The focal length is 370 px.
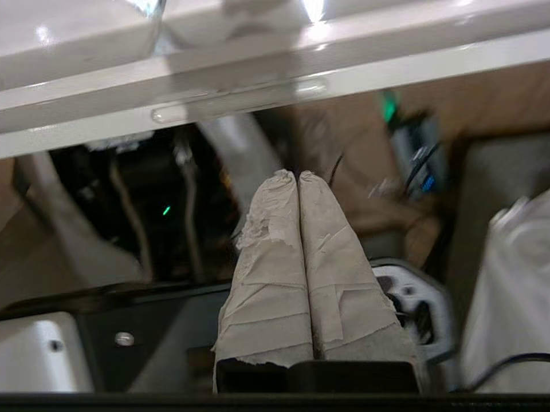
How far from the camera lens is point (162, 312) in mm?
289

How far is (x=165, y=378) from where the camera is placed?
0.989 feet

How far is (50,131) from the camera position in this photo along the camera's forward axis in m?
0.26

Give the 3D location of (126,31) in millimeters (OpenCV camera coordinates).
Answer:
(-144, -169, 351)

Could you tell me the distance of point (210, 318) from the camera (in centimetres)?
28.6

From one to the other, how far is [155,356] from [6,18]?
1.221 feet

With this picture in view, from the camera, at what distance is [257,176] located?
2.175ft

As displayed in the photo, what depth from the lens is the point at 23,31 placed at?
14.85 inches

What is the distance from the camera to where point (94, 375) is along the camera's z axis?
30.6cm

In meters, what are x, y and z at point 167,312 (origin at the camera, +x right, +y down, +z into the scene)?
(-0.085, 0.084, 0.288)

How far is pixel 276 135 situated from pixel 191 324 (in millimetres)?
504

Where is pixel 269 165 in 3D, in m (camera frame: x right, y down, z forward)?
(-0.011, -0.075, 0.682)

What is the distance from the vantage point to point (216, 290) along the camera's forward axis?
28.6 centimetres

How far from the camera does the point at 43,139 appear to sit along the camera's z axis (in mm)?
263
